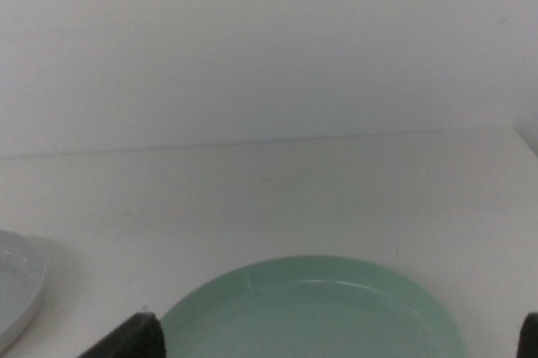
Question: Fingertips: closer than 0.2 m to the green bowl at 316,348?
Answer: no

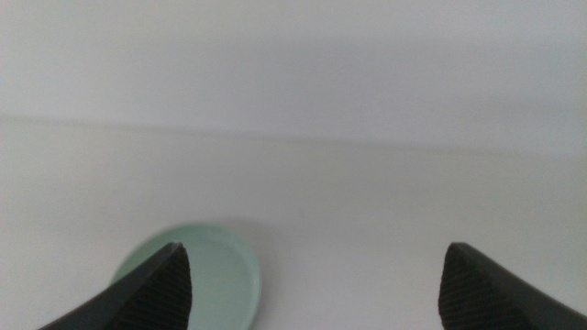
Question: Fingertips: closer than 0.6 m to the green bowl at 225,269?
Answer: yes

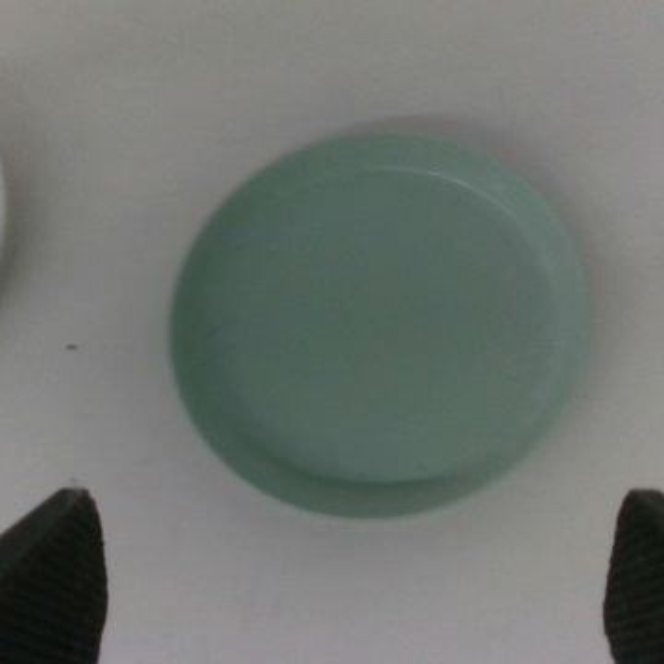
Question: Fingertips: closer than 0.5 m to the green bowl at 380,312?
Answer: yes

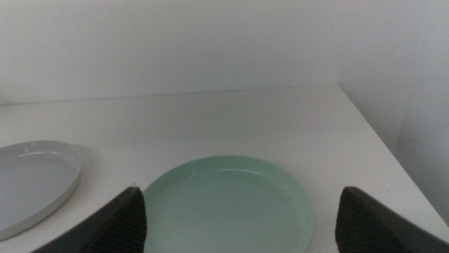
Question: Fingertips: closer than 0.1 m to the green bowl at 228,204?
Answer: no

